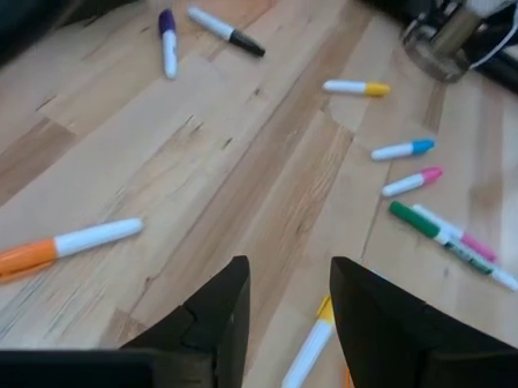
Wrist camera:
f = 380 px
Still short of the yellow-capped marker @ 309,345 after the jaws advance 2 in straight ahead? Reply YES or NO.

YES.

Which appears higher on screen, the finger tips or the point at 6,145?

The point at 6,145 is higher in the photo.

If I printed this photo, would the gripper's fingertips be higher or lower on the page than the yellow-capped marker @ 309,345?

The gripper's fingertips are higher in the photo.

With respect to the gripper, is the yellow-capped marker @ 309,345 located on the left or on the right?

Hmm, right.

